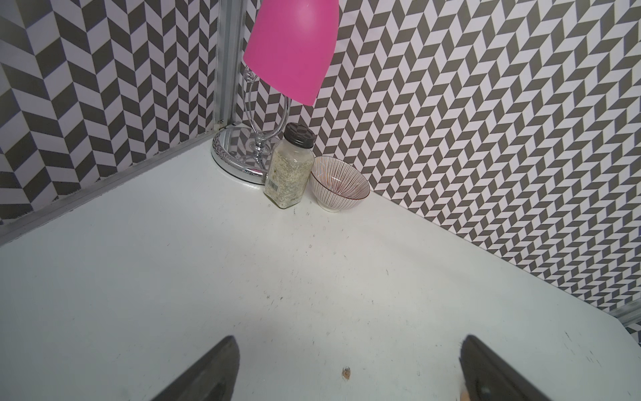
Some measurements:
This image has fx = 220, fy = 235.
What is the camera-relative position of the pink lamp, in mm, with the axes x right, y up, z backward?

(-52, 152, -212)

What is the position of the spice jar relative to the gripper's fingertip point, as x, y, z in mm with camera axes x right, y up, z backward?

(-83, 112, -230)

